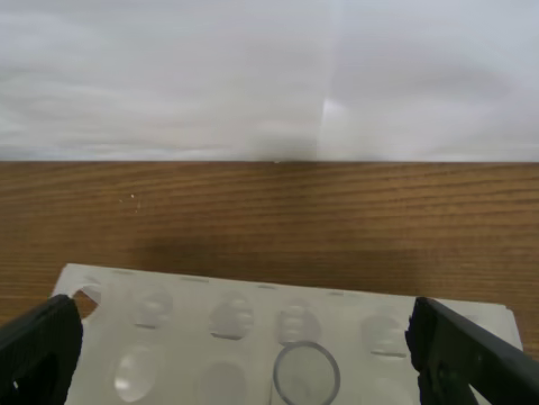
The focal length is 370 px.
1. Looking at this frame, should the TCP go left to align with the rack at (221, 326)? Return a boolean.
true
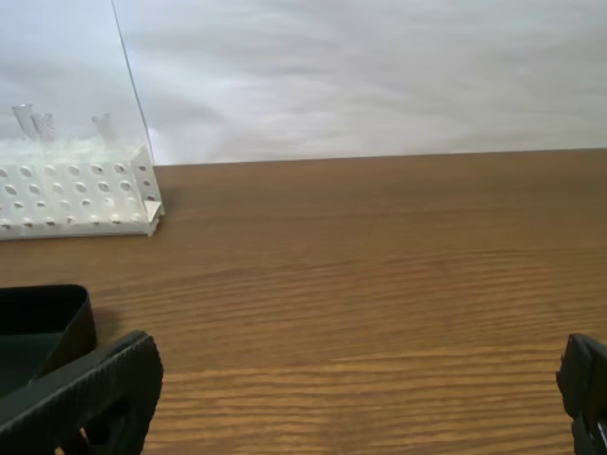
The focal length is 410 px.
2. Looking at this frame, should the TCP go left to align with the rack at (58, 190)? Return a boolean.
true
